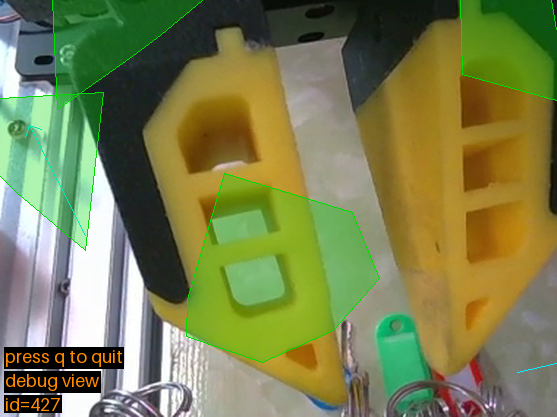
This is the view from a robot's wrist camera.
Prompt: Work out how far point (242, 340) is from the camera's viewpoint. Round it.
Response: In camera coordinates, point (242, 340) has a depth of 9 cm.

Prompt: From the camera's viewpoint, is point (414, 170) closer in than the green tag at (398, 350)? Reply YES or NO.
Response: YES.

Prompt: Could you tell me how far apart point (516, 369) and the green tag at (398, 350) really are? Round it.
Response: Between point (516, 369) and the green tag at (398, 350), the distance is 6 cm.

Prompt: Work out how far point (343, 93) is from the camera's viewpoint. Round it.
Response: Point (343, 93) lies at roughly 32 cm from the camera.

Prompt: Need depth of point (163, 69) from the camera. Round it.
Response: The depth of point (163, 69) is 8 cm.

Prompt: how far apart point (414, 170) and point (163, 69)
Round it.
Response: As the crow flies, point (414, 170) to point (163, 69) is 5 cm.

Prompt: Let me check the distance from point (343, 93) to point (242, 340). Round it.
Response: In the real scene, point (343, 93) and point (242, 340) are separated by 25 cm, point to point.

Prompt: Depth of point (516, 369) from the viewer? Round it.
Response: The estimated depth of point (516, 369) from the camera is 26 cm.

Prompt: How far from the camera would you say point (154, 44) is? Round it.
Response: Measured from the camera, point (154, 44) is 8 cm away.

